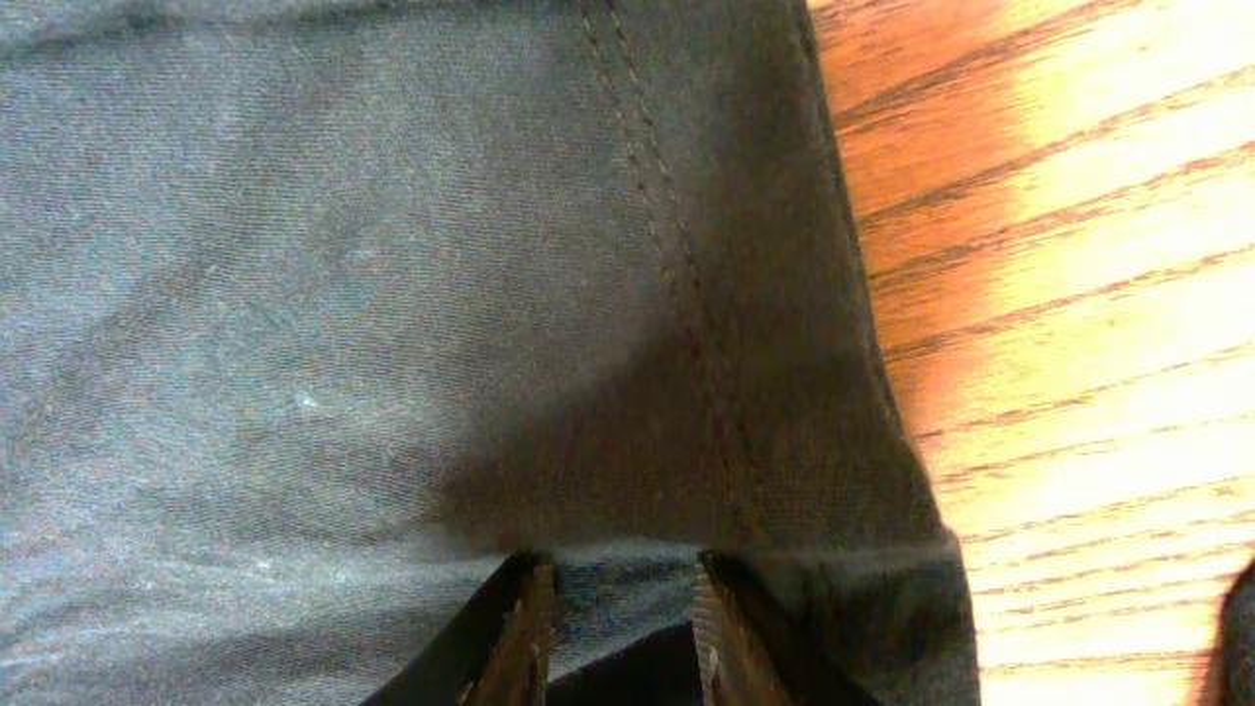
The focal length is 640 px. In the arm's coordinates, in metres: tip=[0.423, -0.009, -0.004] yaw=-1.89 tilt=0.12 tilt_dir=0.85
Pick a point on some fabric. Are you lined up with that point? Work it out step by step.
Fabric: at (438, 312)
Where the gripper would land: (622, 571)
Error right in the image ≈ -0.025 m
Error up in the image ≈ 0.040 m
Image right, in the arm's axes = (cos(yaw), sin(yaw)) = (cos(-1.89), sin(-1.89)) = (-0.314, -0.949)
Image up, in the arm's axes = (-sin(yaw), cos(yaw)) = (0.949, -0.314)
Move = error right × image right + error up × image up = -0.025 × (-0.314, -0.949) + 0.040 × (0.949, -0.314) = (0.046, 0.011) m
Goal = tip + move = (0.423, -0.009) + (0.046, 0.011) = (0.469, 0.002) m
Distance to move = √(0.046² + 0.011²) = 0.047 m
Lined up (within 0.02 m)? 0.047 ≥ 0.02, so no
